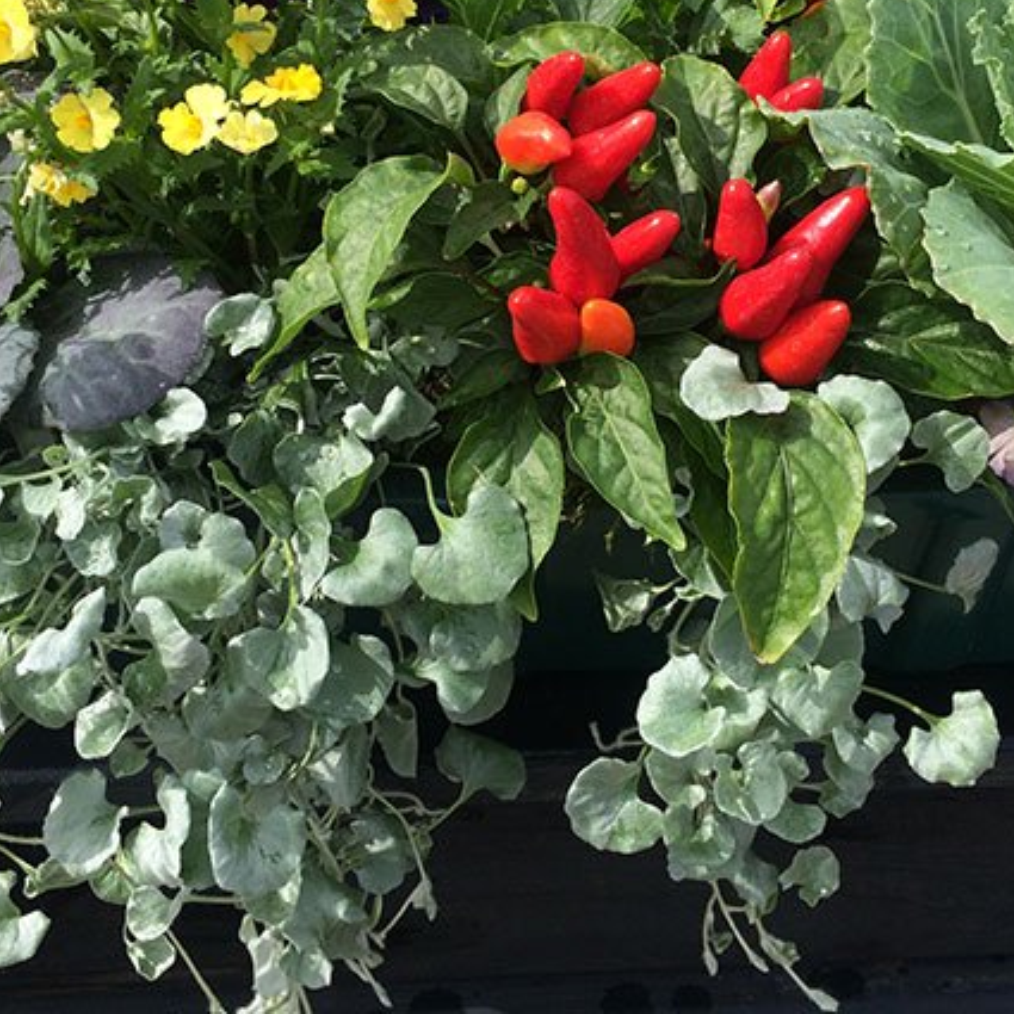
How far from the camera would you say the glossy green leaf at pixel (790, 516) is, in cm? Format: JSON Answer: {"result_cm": 76.1}
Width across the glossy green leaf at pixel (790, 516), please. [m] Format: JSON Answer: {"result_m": 0.041}
